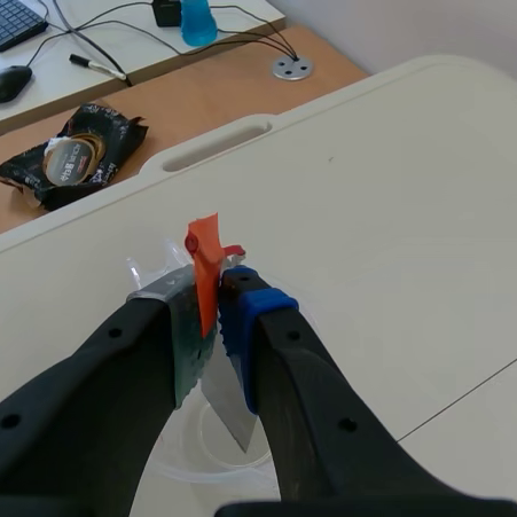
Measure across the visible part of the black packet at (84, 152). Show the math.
Physical size ~ 18.9 cm
Edges: (25, 195), (129, 120)
Size in pixels = sqrt((129 - 25)**2 + (195 - 120)**2) = 128 px
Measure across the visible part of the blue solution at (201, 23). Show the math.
Physical size ~ 6.2 cm
Edges: (181, 23), (214, 23)
Size in pixels = 214 - 181 = 33 px
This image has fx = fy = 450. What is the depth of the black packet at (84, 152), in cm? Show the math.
Depth = focal length * physical size / size in pixels = 450 * 18.9 / 128 = 66.4 cm
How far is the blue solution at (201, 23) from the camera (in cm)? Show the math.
Depth = focal length * physical size / size in pixels = 450 * 6.2 / 33 = 84.5 cm
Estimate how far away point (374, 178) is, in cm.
35.5
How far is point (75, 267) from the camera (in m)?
0.320
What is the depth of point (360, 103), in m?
0.402
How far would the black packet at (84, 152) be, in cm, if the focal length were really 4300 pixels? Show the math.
Depth = focal length * physical size / size in pixels = 4300 * 18.9 / 128 = 634.9 cm
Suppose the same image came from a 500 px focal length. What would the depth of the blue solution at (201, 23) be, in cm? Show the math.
Depth = focal length * physical size / size in pixels = 500 * 6.2 / 33 = 93.9 cm
